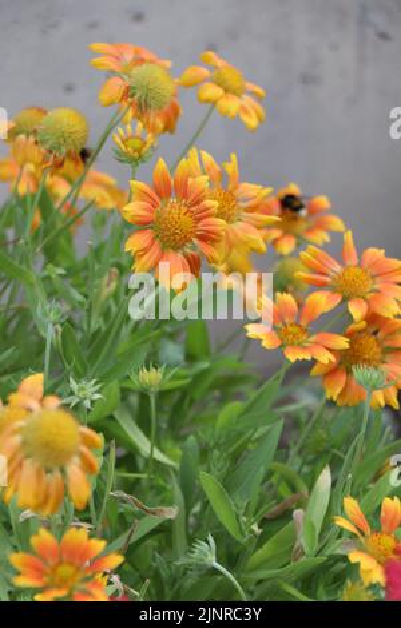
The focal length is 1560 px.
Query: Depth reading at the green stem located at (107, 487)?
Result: 79 cm
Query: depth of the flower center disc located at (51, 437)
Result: 68 cm
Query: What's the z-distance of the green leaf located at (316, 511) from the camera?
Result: 83 cm
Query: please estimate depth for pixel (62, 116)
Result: 91 cm
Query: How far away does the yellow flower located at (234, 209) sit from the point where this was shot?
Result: 91 cm
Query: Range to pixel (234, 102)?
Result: 98 cm
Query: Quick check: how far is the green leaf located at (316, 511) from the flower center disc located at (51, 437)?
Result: 20 cm
